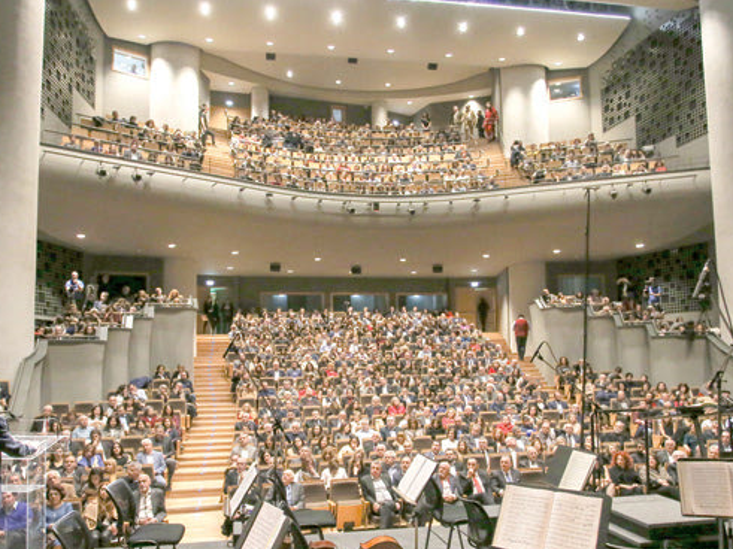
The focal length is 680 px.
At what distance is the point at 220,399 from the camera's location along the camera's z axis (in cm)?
1481

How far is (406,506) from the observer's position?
776cm

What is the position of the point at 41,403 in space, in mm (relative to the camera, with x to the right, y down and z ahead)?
(-5658, 2252, 12029)

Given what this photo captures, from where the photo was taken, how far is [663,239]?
18240 millimetres

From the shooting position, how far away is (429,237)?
18.7 metres

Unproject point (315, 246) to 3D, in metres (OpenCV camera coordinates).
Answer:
(-1.45, -0.79, 19.62)

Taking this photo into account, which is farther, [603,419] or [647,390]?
[647,390]

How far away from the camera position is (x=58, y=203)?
48.5 feet

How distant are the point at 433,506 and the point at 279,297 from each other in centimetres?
1907

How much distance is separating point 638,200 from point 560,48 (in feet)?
23.8

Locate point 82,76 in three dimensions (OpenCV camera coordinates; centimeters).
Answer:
(-740, -517, 1813)

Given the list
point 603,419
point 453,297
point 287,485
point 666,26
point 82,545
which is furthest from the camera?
point 453,297

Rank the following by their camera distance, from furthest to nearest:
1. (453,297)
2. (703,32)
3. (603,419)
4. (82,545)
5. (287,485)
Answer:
(453,297), (703,32), (603,419), (287,485), (82,545)

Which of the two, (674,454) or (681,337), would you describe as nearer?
(674,454)

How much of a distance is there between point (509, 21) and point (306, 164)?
693cm

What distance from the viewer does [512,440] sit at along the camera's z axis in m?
9.85

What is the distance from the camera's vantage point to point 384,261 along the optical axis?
848 inches

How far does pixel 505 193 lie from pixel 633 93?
6012mm

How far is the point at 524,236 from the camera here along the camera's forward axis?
1841cm

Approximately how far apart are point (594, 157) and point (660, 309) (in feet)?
15.5

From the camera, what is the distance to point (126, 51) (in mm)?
20256

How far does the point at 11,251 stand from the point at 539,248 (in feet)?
44.8

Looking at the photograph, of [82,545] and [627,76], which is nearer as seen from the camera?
[82,545]
